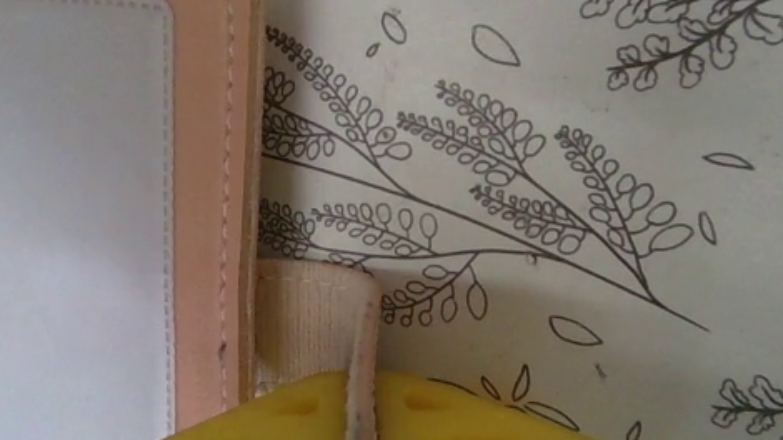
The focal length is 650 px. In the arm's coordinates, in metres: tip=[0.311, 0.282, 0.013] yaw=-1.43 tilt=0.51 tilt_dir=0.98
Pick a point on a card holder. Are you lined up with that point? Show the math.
Card holder: pixel (57, 112)
Spot straight below the gripper: (362, 401)
Offset right in the picture ≈ -0.047 m
Offset up in the picture ≈ 0.042 m
Picture right, in the arm's axes = (cos(yaw), sin(yaw)) = (cos(-1.43), sin(-1.43)) = (0.140, -0.990)
Picture up, in the arm's axes = (-sin(yaw), cos(yaw)) = (0.990, 0.140)
Move = offset right × picture right + offset up × picture up = -0.047 × (0.140, -0.990) + 0.042 × (0.990, 0.140) = (0.035, 0.052) m
Target = tip + move = (0.311, 0.282) + (0.035, 0.052) = (0.346, 0.334) m
Distance to move = √(0.035² + 0.052²) = 0.063 m
Lined up (within 0.02 m)? 0.063 ≥ 0.02, so no
